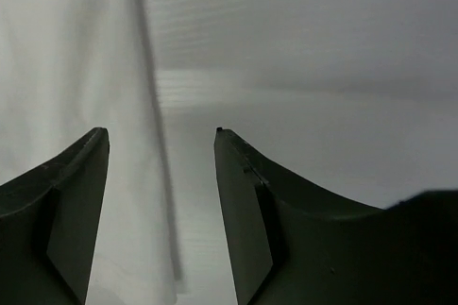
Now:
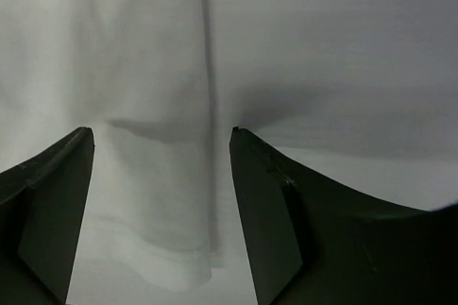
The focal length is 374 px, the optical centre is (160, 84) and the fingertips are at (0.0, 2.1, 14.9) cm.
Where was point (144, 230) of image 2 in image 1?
[123, 263]
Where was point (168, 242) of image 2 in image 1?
[142, 271]
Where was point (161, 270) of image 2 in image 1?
[137, 295]
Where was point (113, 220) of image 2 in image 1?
[100, 256]
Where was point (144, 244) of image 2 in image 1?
[123, 274]
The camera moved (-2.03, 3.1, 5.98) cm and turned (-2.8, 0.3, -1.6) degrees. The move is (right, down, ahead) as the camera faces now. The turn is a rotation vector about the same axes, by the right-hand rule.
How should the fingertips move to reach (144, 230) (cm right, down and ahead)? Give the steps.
In image 1: (123, 263)
Lens distortion: small
Without the rotation = (123, 263) rotated by (2.8, -0.3, 1.6) degrees = (117, 240)
Shift in x = 117 - 144 = -27 px
Pixels from centre = 117 - 160 = -43 px
Depth = (focal length * move right - pixels from centre * move ahead) / shift = (374 * (-2.03) - (-43) * 5.98) / (-27) = (-759.22 - (-257.14)) / (-27) = -502.08 / (-27) = 18.6 cm
Right of the camera = (x - centre x) * depth / focal length = (144 - 160) * 18.6 / 374 = -0.8 cm
Down from the camera = (y - centre y) * depth / focal length = (230 - 84) * 18.6 / 374 = 7.3 cm
Offset = (right, down, depth) - fingertips = (-0.8, 7.3, 18.6) - (0.0, 2.1, 14.9) = (-0.8, 5.2, 3.7) cm
Would closing now pinch that exact spot? no
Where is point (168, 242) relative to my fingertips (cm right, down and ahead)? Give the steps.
In image 1: (142, 271)
Lens distortion: small
Without the rotation = (142, 271) rotated by (2.8, -0.3, 1.6) degrees = (136, 248)
Shift in x = 136 - 168 = -32 px
Pixels from centre = 136 - 160 = -24 px
Depth = (focal length * move right - pixels from centre * move ahead) / shift = (374 * (-2.03) - (-24) * 5.98) / (-32) = (-759.22 - (-143.52)) / (-32) = -615.7 / (-32) = 19.2 cm
Right of the camera = (x - centre x) * depth / focal length = (168 - 160) * 19.2 / 374 = 0.4 cm
Down from the camera = (y - centre y) * depth / focal length = (242 - 84) * 19.2 / 374 = 8.1 cm
Offset = (right, down, depth) - fingertips = (0.4, 8.1, 19.2) - (0.0, 2.1, 14.9) = (0.4, 6.0, 4.3) cm
Would closing now pinch that exact spot? no
